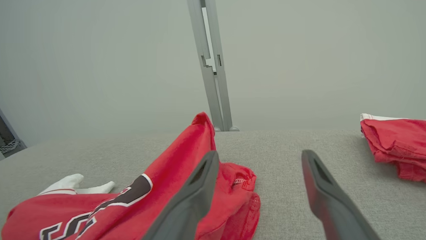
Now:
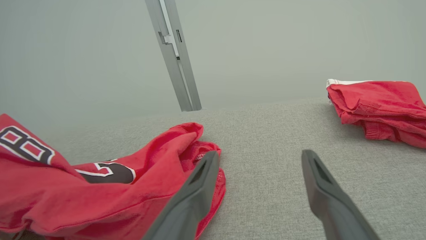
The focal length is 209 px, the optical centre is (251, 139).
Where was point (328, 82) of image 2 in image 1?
[362, 117]
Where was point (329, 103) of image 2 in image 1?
[361, 136]
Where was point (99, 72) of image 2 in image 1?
[144, 87]
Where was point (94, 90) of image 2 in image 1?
[137, 103]
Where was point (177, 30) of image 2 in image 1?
[218, 55]
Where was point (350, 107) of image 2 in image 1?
[385, 146]
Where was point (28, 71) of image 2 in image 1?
[82, 81]
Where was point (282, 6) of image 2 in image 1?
[318, 36]
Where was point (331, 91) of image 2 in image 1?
[365, 126]
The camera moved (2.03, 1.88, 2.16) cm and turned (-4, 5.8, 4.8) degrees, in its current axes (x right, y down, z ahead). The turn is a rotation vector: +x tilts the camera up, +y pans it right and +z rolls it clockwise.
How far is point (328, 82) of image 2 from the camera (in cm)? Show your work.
Match in image 1: (362, 117)
Lens distortion: small
With the camera's turn undone = (362, 117) rotated by (4, -5.8, -4.8) degrees = (335, 95)
Shift in y = 95 - 82 = 13 px
Pixels from centre = 95 - 139 = -44 px
Depth = (focal length * move down - pixels from centre * move ahead) / shift = (209 * 1.88 - (-44) * 2.16) / 13 = (392.92 - (-95.04)) / 13 = 487.96 / 13 = 37.5 cm
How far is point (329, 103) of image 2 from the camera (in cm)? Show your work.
Match in image 1: (361, 136)
Lens distortion: small
With the camera's turn undone = (361, 136) rotated by (4, -5.8, -4.8) degrees = (335, 114)
Shift in y = 114 - 103 = 11 px
Pixels from centre = 114 - 139 = -25 px
Depth = (focal length * move down - pixels from centre * move ahead) / shift = (209 * 1.88 - (-25) * 2.16) / 11 = (392.92 - (-54)) / 11 = 446.92 / 11 = 40.6 cm
